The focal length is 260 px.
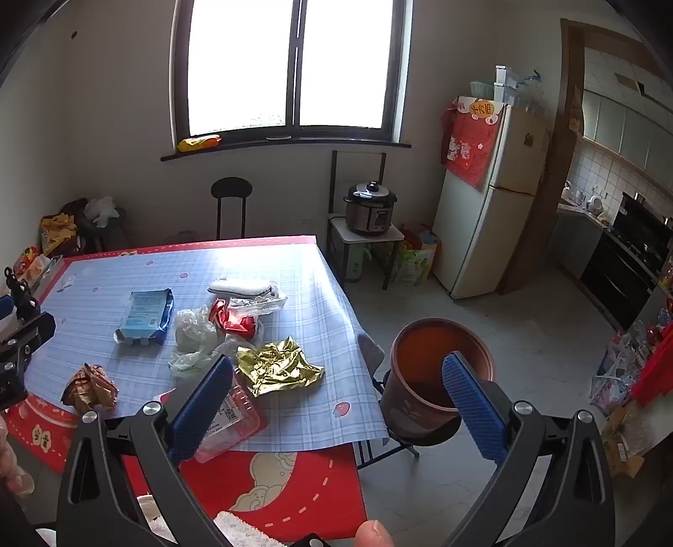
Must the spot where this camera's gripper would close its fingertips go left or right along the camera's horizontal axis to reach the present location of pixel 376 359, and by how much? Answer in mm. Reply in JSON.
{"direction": "right", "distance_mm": 87}

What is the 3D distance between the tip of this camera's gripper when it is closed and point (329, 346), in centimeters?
36.4

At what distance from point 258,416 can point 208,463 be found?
12.7 centimetres

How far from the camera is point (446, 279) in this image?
5.790 ft

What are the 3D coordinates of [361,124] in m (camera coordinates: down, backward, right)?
(-1.075, -1.555, 0.182)

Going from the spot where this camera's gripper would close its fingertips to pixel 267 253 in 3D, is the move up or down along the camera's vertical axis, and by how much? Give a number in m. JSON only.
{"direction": "up", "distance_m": 0.116}

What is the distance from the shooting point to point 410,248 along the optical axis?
1.74 metres

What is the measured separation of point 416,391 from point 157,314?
2.350 ft

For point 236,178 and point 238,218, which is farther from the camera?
point 238,218

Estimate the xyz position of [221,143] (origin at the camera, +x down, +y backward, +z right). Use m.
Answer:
(-0.823, -1.297, -0.682)

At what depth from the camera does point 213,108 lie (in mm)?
1184

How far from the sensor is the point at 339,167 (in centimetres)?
154.2

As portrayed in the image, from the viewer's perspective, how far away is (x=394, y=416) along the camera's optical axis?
1.886 feet

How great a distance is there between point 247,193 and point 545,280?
2823mm

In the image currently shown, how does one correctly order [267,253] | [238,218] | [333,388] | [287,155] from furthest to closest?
1. [238,218]
2. [287,155]
3. [267,253]
4. [333,388]

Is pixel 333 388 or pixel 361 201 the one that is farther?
pixel 361 201

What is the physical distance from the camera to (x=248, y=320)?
0.48 m

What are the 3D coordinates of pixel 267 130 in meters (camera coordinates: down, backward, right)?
(-0.922, -1.374, -0.417)

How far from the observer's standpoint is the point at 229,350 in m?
0.43

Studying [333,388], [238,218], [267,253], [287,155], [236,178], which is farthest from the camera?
[238,218]

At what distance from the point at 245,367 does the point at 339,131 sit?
160.2 centimetres

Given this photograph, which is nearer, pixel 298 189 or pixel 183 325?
pixel 183 325

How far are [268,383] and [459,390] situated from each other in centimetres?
35.8

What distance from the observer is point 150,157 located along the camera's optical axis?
3.643 ft

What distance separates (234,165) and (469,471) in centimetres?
203.0

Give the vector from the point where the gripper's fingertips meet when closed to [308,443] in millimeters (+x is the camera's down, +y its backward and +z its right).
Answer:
(221, -218, -43)

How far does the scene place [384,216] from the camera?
54.95 inches
